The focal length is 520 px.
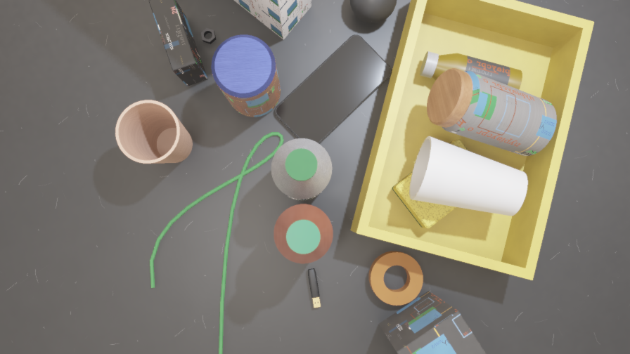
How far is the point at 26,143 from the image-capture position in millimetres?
647

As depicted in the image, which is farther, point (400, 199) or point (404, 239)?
point (400, 199)

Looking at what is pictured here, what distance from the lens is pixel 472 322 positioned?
0.645m

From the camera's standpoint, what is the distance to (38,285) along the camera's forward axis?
0.637 m

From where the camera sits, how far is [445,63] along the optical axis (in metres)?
0.621

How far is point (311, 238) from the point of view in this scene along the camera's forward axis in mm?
462

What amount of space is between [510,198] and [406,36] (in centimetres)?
21.8

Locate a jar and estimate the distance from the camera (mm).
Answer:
(491, 112), 551 mm

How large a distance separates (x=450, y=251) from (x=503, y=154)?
0.529 ft

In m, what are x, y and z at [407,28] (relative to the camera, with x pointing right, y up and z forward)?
(0.108, 0.174, 0.616)

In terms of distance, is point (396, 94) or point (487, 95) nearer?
point (487, 95)

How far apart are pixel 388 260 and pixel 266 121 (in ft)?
0.744

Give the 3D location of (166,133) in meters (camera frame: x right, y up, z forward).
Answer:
(-0.183, 0.054, 0.647)

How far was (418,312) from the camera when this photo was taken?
58.8 centimetres

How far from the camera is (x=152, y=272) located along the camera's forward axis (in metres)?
0.637

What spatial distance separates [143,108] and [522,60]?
46.4cm

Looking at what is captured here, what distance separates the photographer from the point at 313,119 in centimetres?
64.8

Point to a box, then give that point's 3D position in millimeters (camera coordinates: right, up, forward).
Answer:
[178, 41], at (-152, 150, 582)
